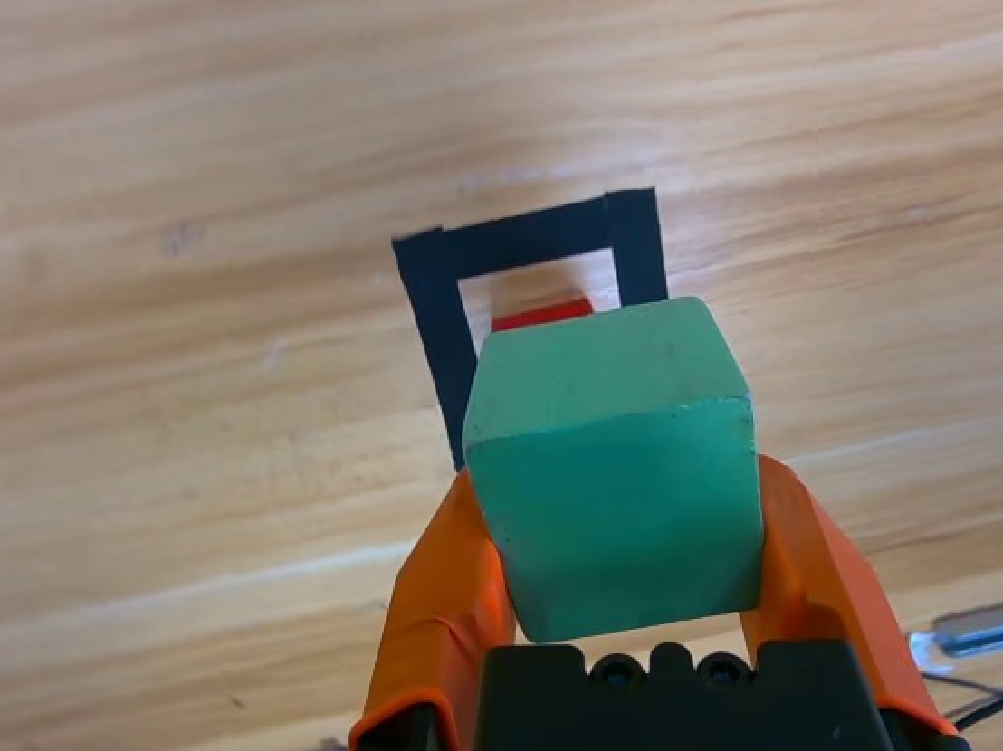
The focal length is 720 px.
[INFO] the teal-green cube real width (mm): 42
